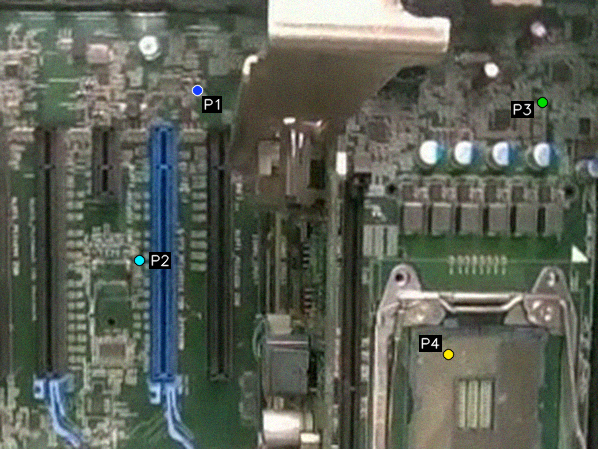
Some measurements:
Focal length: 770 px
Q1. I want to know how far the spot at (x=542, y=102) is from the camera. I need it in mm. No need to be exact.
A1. Close to 299 millimetres.

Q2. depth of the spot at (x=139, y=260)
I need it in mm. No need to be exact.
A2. 279 millimetres, roughly.

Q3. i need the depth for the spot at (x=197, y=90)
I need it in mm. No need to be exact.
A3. That's 286 millimetres.

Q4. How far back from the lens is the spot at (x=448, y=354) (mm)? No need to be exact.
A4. Approximately 287 millimetres.

